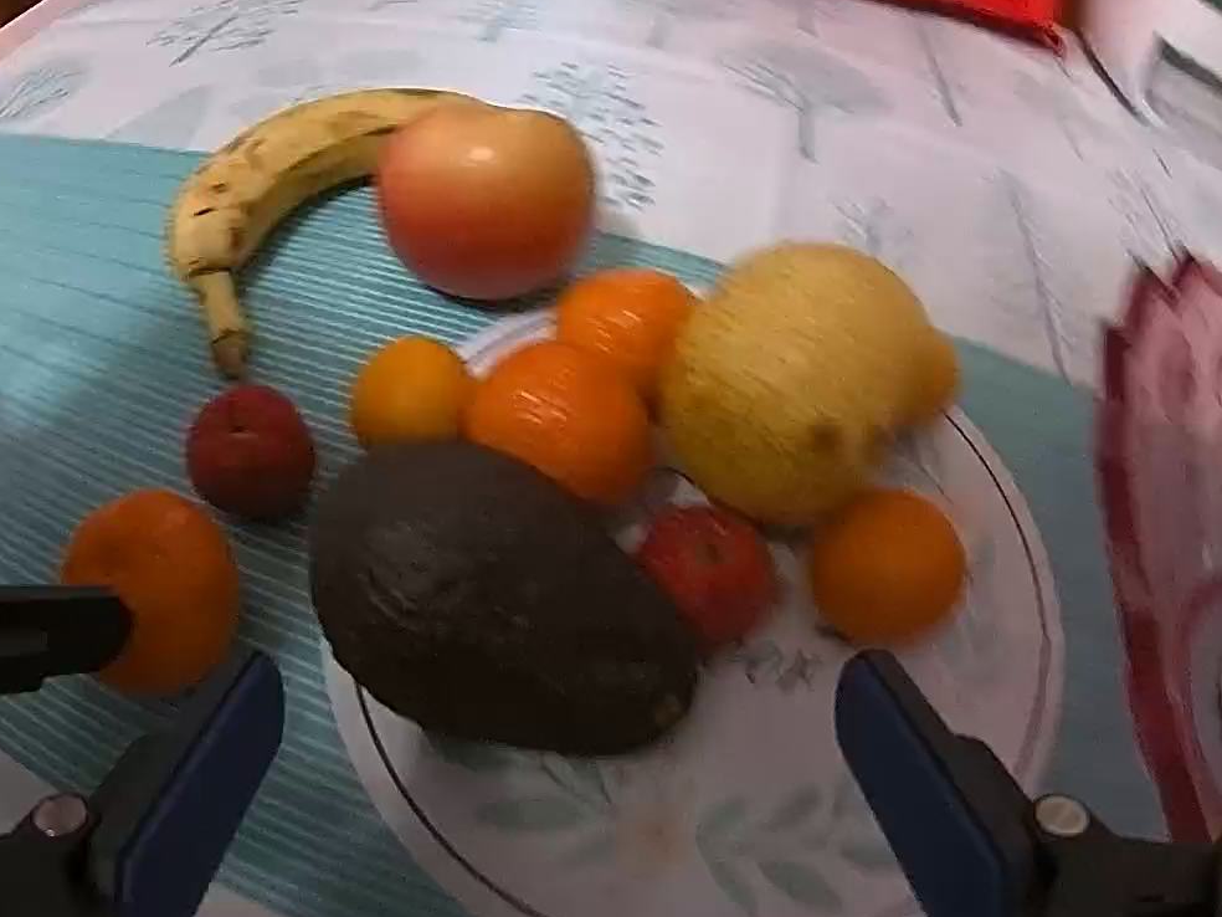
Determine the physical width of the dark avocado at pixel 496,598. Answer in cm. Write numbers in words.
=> five centimetres
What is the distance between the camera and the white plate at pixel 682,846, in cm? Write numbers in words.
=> fifteen centimetres
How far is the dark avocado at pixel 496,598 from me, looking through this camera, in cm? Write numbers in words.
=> thirteen centimetres
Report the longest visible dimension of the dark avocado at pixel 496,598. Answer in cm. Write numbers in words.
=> eight centimetres
